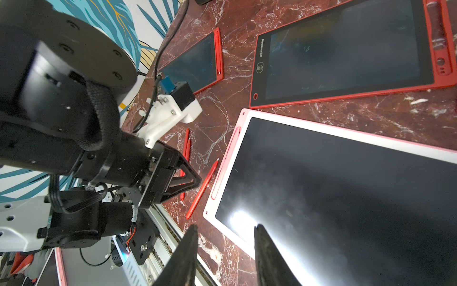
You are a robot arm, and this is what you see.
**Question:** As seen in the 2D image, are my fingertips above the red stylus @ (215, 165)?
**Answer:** No.

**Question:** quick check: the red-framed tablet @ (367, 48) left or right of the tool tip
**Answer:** The red-framed tablet @ (367, 48) lies to the gripper's right.

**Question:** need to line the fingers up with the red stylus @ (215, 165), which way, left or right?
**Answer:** The lateral correction needed for the red stylus @ (215, 165) is to the left.

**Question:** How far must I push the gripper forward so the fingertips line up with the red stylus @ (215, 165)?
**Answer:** Moving straight along its axis, the tool tip reaches the level of the red stylus @ (215, 165) after 17.7 centimetres.

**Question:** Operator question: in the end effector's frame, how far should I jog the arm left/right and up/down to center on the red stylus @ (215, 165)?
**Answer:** In the gripper's frame, pointing the fingers straight at the red stylus @ (215, 165) calls for a shift of 1.9 centimetres to the left and 7.8 centimetres down.

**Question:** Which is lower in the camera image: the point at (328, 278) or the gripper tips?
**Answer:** The point at (328, 278) is lower in the camera image.

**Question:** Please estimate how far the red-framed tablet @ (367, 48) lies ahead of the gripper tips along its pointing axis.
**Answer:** In the pointing direction, the distance still to close between the jaws and the red-framed tablet @ (367, 48) is 17.2 centimetres.

